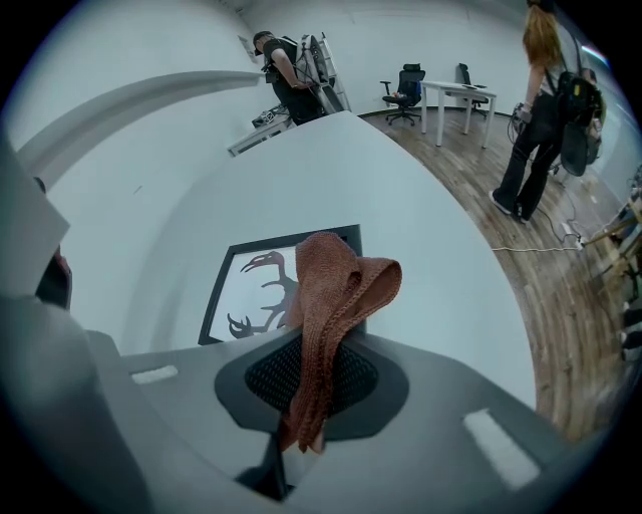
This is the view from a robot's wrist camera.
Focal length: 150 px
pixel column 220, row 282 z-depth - 19.2 centimeters
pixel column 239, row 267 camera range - 19.6 centimeters
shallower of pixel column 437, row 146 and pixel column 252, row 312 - pixel column 252, row 312
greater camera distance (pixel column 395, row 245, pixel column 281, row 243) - pixel column 281, row 243
